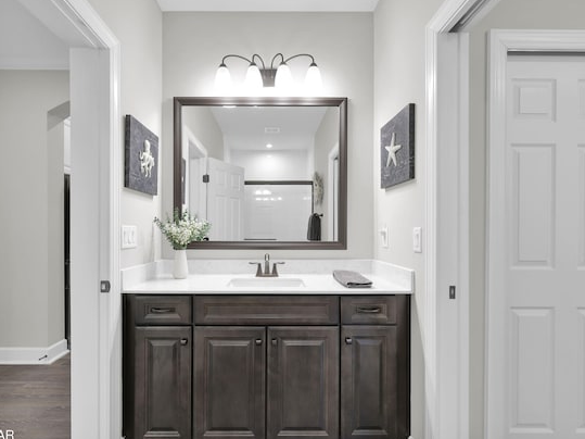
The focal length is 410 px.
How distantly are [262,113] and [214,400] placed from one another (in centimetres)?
179

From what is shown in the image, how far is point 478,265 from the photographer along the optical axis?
187 centimetres

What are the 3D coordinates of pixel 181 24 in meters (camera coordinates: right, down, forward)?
(-0.74, -1.30, 2.69)

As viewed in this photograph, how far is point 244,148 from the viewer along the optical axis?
108 inches

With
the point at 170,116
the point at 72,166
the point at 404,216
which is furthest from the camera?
the point at 170,116

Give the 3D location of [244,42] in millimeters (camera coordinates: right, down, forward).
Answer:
(-323, -1185, 2731)

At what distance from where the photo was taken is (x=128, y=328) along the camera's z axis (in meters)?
2.01

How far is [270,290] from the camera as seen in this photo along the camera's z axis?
2.05 metres

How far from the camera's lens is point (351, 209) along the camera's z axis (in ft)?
9.04

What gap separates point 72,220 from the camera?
181 centimetres

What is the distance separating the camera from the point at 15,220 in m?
3.27

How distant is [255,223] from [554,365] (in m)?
1.79

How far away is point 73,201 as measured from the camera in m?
1.82

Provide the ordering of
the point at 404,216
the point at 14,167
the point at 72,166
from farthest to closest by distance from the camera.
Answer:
the point at 14,167, the point at 404,216, the point at 72,166

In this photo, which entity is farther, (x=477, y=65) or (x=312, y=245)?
(x=312, y=245)

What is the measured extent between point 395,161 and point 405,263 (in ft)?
1.83

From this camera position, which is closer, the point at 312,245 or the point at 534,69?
the point at 534,69

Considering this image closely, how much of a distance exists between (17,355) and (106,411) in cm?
201

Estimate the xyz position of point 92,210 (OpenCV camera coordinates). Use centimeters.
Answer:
(-91, -4, 181)

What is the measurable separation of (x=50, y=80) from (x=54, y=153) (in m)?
0.60

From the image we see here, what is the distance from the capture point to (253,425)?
203cm

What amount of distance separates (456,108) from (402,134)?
0.39 metres

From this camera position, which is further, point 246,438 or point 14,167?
point 14,167
